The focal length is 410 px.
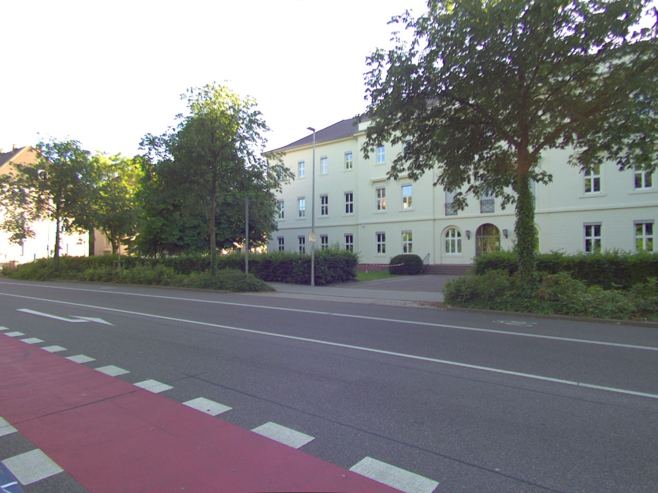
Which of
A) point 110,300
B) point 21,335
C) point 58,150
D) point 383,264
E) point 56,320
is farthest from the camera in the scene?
point 383,264

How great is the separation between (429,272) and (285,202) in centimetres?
1947

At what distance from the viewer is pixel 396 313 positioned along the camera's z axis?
454 inches

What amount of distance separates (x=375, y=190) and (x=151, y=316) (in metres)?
30.7

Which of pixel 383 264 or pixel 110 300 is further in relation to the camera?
pixel 383 264

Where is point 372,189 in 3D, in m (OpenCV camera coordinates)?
(4.02, -5.17, 38.58)

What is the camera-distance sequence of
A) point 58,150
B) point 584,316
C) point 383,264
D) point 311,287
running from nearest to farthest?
point 584,316
point 311,287
point 58,150
point 383,264

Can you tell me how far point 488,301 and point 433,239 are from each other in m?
23.4

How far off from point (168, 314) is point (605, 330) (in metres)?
9.98

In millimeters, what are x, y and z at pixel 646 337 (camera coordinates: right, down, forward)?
(5975, 1673, 8198)

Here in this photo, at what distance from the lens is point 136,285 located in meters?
22.3

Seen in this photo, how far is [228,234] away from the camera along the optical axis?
32.7 metres

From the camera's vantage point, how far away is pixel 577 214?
1139 inches

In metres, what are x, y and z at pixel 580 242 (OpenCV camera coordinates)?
(16.86, -0.27, 28.80)

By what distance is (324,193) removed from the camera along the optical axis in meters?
42.4

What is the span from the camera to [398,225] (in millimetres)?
36877

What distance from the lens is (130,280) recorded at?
74.1ft

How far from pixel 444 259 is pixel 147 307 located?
89.1ft

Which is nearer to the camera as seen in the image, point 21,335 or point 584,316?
point 21,335

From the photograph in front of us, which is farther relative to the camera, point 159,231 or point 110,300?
point 159,231

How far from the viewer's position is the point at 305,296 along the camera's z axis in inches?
697

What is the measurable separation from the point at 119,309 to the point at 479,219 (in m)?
28.2

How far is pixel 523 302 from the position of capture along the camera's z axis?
11703 mm
